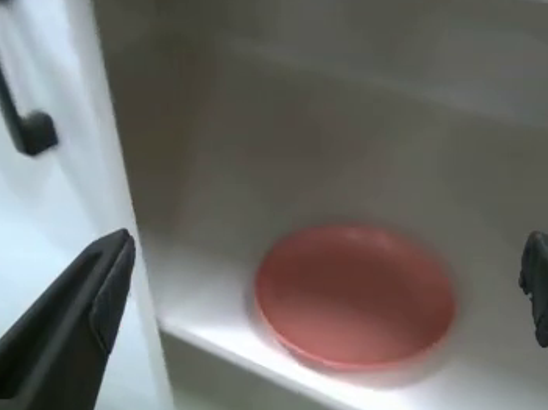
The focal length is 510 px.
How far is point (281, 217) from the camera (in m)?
0.501
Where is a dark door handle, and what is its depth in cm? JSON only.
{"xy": [28, 142], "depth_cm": 27.5}
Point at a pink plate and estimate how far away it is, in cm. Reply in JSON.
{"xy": [355, 295], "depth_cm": 42.4}
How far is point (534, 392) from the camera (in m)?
0.379
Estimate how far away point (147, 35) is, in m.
0.762
